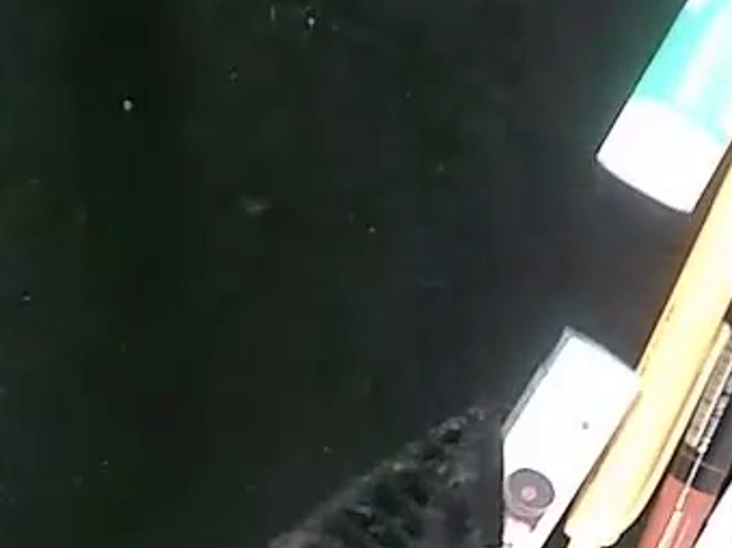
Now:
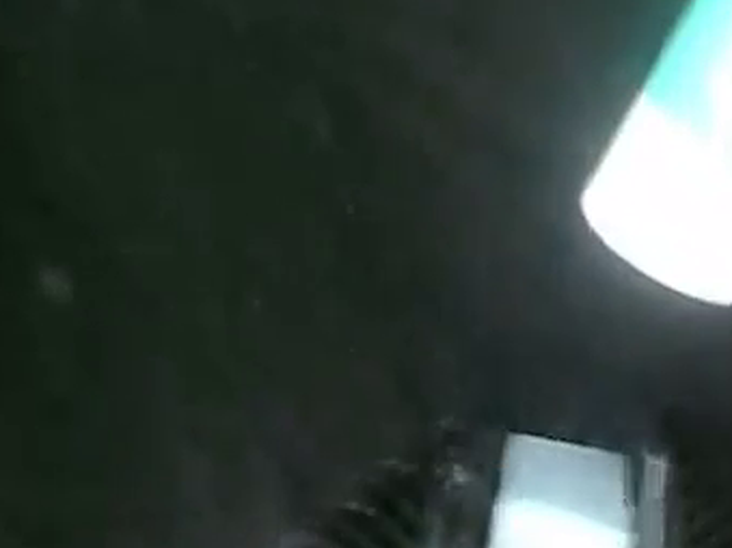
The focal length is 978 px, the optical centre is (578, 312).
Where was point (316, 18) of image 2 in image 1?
[438, 60]
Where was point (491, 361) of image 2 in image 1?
[516, 276]
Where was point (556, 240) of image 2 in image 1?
[560, 194]
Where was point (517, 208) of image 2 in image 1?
[539, 173]
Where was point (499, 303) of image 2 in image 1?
[524, 235]
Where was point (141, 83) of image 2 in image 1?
[332, 93]
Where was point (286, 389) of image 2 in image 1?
[382, 298]
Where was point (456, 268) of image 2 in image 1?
[500, 211]
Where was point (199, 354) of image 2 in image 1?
[329, 272]
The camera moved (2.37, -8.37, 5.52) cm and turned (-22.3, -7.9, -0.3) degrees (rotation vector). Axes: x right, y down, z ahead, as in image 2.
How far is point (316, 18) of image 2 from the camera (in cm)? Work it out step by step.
Same point in image 1: (438, 60)
Lens distortion: small
With the camera's turn undone = (438, 60) rotated by (22.3, 7.9, 0.3) degrees = (564, -413)
Disparity in y = -413 - 18 = -431 px
Pixels from centre = -413 - 312 = -725 px
Depth = (focal length · move down - pixels from centre · move ahead) / disparity = (978 · (-8.37) - (-725) · 5.52) / (-431) = (-8185.86 - (-4002)) / (-431) = -4183.86 / (-431) = 9.7 cm
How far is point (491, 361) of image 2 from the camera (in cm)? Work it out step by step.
Same point in image 1: (516, 276)
Lens distortion: small
With the camera's turn undone = (516, 276) rotated by (22.3, 7.9, 0.3) degrees = (655, -133)
Disparity in y = -133 - 361 = -494 px
Pixels from centre = -133 - 312 = -445 px
Depth = (focal length · move down - pixels from centre · move ahead) / disparity = (978 · (-8.37) - (-445) · 5.52) / (-494) = (-8185.86 - (-2456.4)) / (-494) = -5729.46 / (-494) = 11.6 cm
